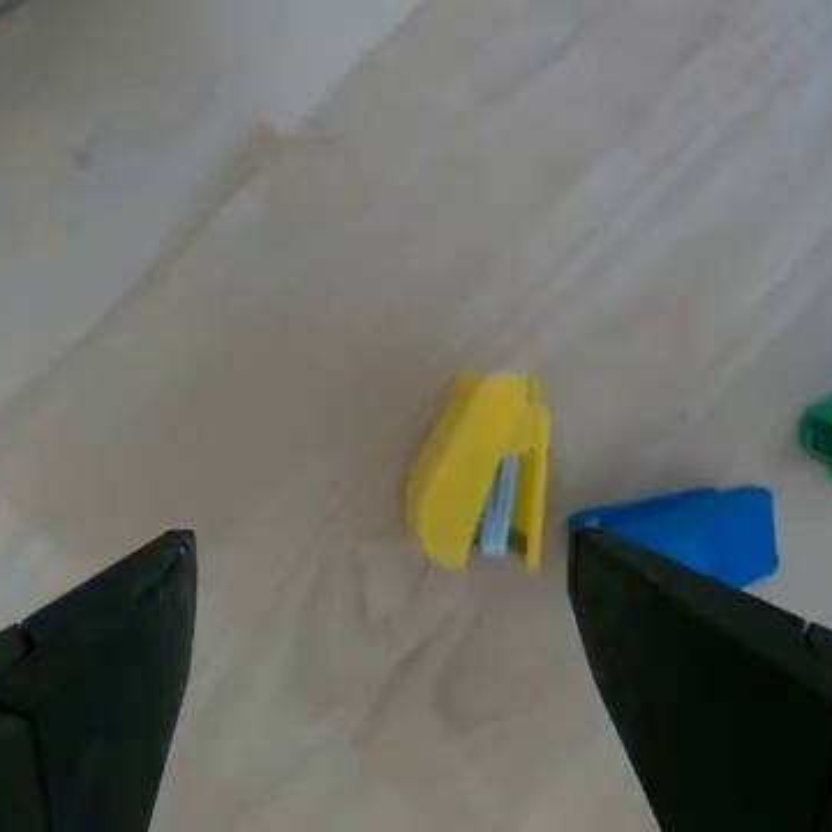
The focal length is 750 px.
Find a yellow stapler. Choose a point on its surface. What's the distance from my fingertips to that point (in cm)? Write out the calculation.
Where the fingertips would meet: at (382, 554), depth ~ 11.0 cm
Yellow stapler: at (479, 474), depth ~ 14.0 cm
Forward = object depth - fingertip depth = 14.0 - 11.0 = 3.0 cm
Right of the fingertips ~ 2.1 cm
Down from the fingertips ~ -0.9 cm
Total distance = sqrt(forward**2 + right**2 + down**2) = sqrt(3.0**2 + 2.1**2 + (-0.9)**2) = 3.8 cm
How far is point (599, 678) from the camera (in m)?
0.098
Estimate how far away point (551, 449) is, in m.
0.159
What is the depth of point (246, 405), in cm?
15.3
